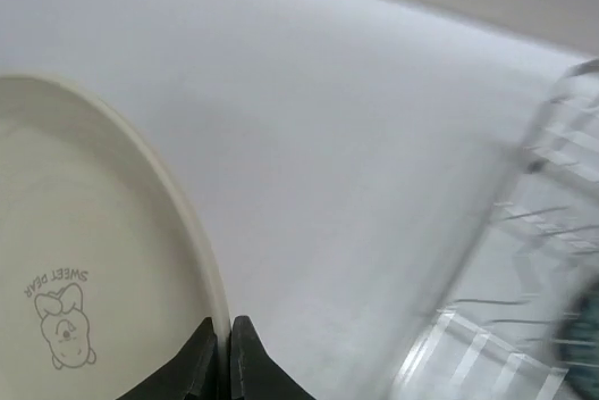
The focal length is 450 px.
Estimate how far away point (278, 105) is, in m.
0.441
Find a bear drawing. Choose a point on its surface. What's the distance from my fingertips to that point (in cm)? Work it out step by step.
Where the fingertips would meet: pixel (228, 326), depth ~ 14.9 cm
Bear drawing: pixel (64, 326), depth ~ 19.5 cm
Forward = object depth - fingertip depth = 19.5 - 14.9 = 4.6 cm
Right of the fingertips ~ -7.3 cm
Down from the fingertips ~ 0.6 cm
Distance = sqrt(forward**2 + right**2 + down**2) = sqrt(4.6**2 + (-7.3)**2 + 0.6**2) = 8.6 cm
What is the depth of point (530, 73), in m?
0.428
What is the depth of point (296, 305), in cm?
39.4
